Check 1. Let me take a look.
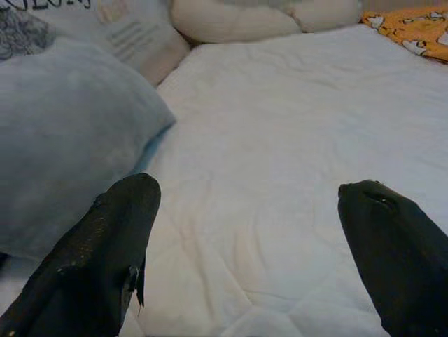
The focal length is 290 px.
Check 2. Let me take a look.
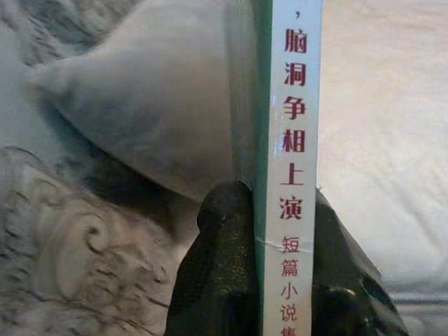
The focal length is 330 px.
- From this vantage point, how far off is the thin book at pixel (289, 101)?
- Relative to the camera, the thin book at pixel (289, 101) sits at a depth of 6.2 cm.
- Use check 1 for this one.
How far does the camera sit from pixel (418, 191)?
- From the lens, pixel (418, 191) is about 38.5 cm away.
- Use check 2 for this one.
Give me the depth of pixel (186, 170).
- Pixel (186, 170) has a depth from the camera of 30.4 cm.
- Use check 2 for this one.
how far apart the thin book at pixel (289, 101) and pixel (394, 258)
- The Euclidean distance from the thin book at pixel (289, 101) to pixel (394, 258) measures 35.6 cm.
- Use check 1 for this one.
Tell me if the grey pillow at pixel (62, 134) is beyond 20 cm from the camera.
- Yes.
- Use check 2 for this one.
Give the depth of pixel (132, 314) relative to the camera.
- The depth at pixel (132, 314) is 27.7 cm.
